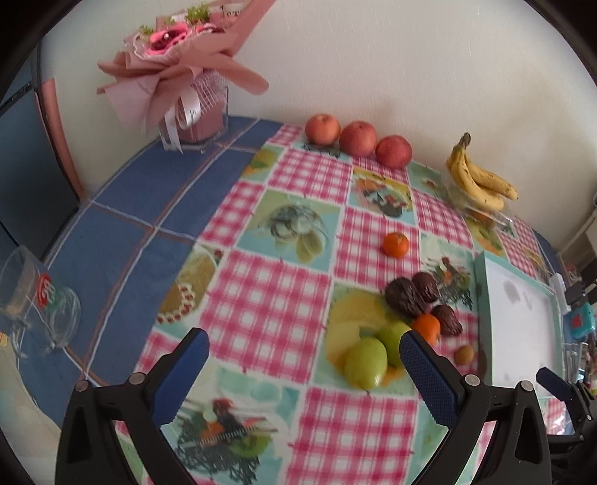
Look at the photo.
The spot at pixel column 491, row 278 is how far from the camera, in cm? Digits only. 28.5
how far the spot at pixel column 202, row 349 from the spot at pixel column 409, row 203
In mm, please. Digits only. 365
